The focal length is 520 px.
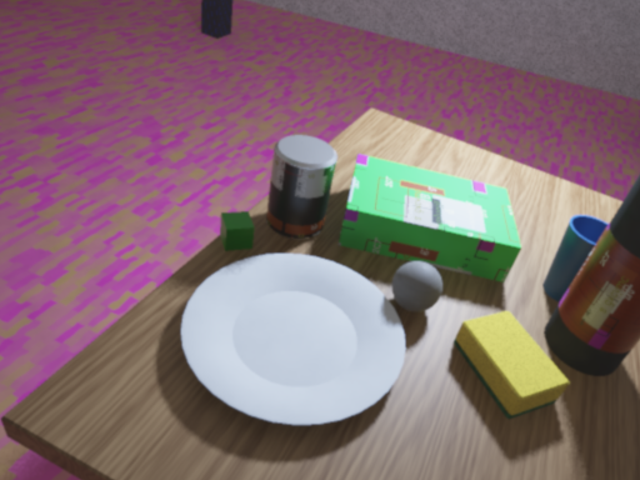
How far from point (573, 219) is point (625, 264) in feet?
0.474

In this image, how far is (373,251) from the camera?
2.137 feet

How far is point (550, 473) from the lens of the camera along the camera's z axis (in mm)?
445

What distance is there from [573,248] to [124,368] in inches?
19.52

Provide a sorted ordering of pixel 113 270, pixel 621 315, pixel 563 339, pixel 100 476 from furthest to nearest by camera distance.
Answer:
pixel 113 270, pixel 563 339, pixel 621 315, pixel 100 476

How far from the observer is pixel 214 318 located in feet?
1.693

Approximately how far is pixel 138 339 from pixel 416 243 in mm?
332

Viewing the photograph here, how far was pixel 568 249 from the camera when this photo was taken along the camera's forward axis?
596 mm

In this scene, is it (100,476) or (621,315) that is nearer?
(100,476)

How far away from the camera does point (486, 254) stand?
2.054 ft

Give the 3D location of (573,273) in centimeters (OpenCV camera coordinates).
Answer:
(30.6, 4.0, 60.1)

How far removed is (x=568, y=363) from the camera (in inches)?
21.63

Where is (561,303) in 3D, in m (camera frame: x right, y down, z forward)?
(0.271, 0.071, 0.558)

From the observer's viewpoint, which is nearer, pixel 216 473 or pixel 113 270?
pixel 216 473

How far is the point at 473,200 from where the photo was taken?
68.2cm

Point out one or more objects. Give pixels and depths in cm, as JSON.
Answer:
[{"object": "block", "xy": [236, 230], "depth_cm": 59.9}, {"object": "box", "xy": [430, 219], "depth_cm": 62.9}, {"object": "sponge", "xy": [509, 364], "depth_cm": 49.3}, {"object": "plate", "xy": [293, 339], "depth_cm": 51.8}]

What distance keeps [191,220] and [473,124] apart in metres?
1.675

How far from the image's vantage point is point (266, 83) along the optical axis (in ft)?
8.659
